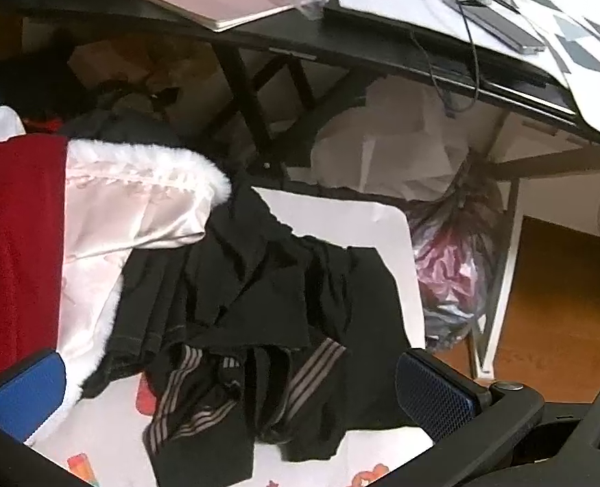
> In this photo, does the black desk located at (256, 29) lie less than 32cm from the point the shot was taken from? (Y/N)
N
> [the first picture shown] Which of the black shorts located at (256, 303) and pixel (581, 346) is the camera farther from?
Pixel (581, 346)
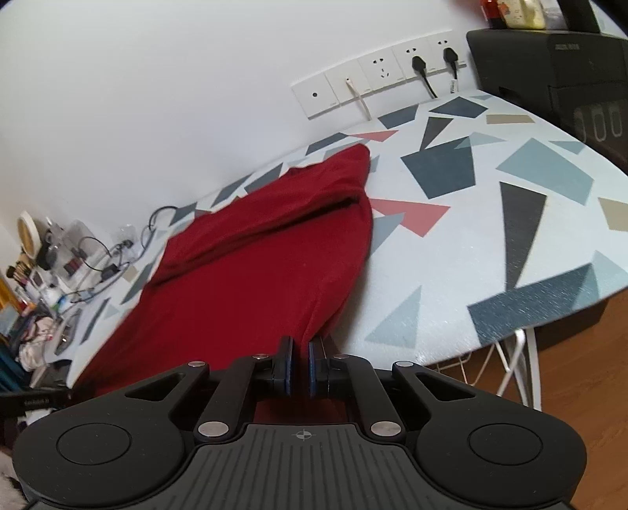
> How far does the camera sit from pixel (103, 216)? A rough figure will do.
82cm
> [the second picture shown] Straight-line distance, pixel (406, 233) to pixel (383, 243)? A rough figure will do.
3cm
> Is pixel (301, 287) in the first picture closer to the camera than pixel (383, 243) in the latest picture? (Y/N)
N
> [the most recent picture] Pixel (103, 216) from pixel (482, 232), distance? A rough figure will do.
103cm
